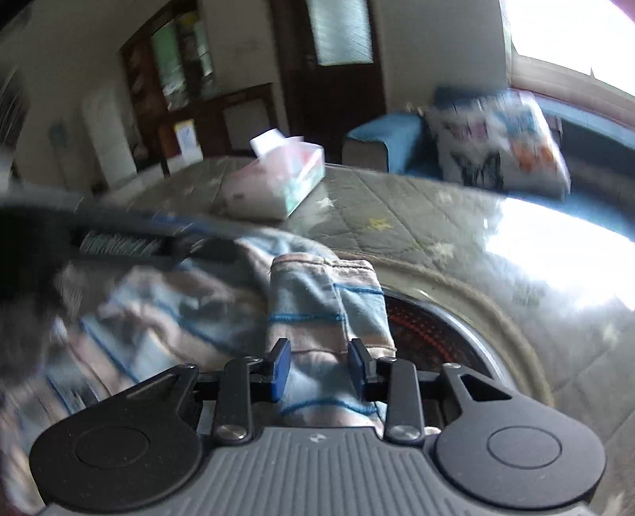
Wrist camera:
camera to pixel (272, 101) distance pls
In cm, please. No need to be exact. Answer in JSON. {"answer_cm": 209}
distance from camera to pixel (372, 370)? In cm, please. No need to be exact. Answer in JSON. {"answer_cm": 9}
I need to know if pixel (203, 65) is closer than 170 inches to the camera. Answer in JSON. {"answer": true}
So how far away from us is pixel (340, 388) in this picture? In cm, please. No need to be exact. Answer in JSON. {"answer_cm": 14}
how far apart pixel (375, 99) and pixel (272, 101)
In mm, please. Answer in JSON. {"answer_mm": 873}
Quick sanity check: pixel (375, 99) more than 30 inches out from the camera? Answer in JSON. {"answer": true}
